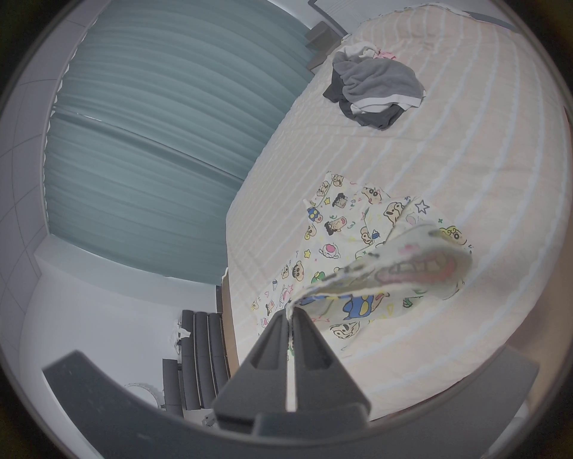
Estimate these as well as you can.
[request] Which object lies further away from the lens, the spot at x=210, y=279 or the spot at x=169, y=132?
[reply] spot at x=210, y=279
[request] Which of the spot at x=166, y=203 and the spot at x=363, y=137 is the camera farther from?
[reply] spot at x=166, y=203
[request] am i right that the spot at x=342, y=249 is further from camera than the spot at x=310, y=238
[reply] No.
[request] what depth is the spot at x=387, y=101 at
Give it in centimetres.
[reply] 29.0
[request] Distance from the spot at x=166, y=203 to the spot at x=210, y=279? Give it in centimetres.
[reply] 132.6
